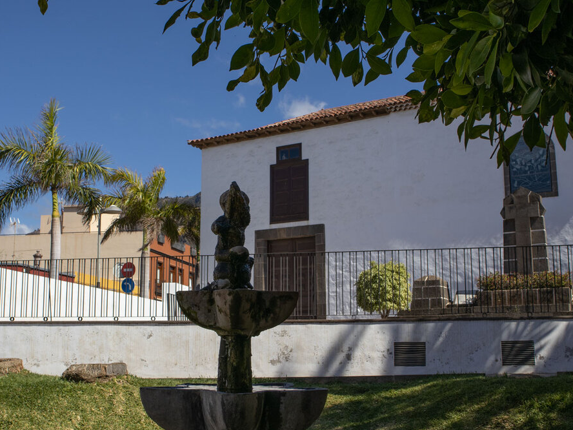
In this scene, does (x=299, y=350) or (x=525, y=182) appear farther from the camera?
(x=525, y=182)

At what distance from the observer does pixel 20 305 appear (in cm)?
1282

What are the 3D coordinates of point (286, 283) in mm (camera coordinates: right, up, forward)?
(10, -1470, 13790)

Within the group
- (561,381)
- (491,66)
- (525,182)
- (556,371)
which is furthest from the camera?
(525,182)

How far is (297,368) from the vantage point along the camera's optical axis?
1113 cm

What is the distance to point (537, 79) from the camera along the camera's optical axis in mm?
2968

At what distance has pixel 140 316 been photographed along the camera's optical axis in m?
13.8

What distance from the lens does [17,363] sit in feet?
38.0

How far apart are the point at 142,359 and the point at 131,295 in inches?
134

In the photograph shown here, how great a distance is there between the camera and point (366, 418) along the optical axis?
8.85m

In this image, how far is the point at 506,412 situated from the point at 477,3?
597cm

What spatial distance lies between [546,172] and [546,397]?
29.2ft

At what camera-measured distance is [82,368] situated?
34.2ft

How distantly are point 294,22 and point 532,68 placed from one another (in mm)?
1345

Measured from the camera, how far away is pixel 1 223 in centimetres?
2036

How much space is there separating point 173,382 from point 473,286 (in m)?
6.78

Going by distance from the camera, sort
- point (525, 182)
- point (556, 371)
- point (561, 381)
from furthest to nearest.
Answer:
point (525, 182)
point (556, 371)
point (561, 381)

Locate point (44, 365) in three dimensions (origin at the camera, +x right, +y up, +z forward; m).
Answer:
(-4.48, -2.79, 12.08)

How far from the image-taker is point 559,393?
7866mm

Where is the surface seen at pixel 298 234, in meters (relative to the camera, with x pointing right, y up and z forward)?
(0.34, -0.56, 18.29)

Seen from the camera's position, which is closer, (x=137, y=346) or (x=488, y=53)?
(x=488, y=53)

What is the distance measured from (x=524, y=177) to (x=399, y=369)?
23.8 feet

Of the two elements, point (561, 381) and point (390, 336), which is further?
point (390, 336)
